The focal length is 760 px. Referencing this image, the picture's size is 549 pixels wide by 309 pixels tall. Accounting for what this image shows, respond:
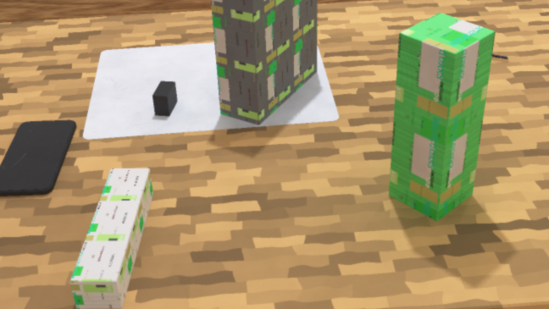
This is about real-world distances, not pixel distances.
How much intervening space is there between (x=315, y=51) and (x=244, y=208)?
12.71 inches

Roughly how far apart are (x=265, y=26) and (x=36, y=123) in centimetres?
33.1

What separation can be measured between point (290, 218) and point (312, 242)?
4.6cm

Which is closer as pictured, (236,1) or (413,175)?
(413,175)

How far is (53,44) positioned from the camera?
1.213 m

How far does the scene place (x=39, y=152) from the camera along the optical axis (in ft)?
3.104

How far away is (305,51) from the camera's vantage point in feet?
3.465

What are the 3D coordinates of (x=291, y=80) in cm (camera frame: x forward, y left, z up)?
(104.2, -2.3, 10.1)

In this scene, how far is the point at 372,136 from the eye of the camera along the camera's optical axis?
3.170 ft

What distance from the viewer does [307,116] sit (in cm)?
101.0

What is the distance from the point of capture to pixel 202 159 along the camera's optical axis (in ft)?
3.074

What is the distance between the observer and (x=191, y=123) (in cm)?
100.6

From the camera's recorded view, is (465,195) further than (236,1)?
No

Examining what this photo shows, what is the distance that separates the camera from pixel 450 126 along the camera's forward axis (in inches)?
29.91

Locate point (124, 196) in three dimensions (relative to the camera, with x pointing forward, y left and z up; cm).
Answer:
(81.9, 16.0, -4.5)

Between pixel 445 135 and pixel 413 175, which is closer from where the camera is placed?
pixel 445 135

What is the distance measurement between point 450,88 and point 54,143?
0.504 meters

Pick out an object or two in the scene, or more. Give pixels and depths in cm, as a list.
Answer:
- phone [34,158]: 93.6 cm
- box [439,113]: 75.6 cm
